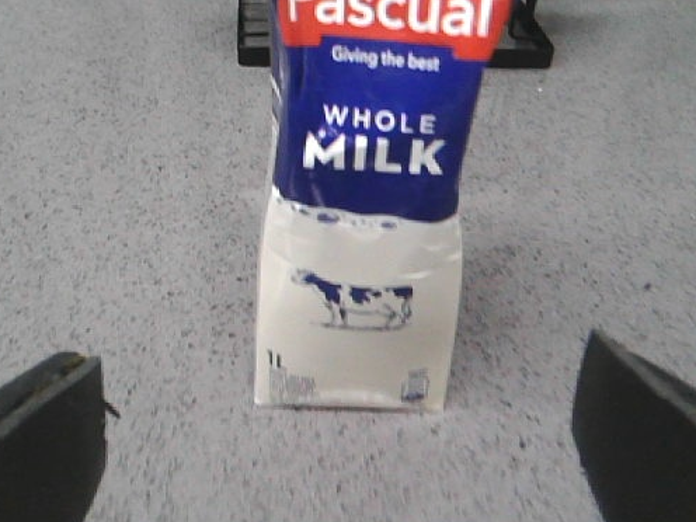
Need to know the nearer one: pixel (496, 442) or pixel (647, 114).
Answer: The closer one is pixel (496, 442).
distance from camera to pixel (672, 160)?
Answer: 42.7 centimeters.
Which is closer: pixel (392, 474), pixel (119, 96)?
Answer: Pixel (392, 474), by the look of it.
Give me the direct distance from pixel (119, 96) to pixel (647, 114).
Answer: I get 34.9 centimeters.
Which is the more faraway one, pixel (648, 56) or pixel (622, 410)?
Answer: Pixel (648, 56).
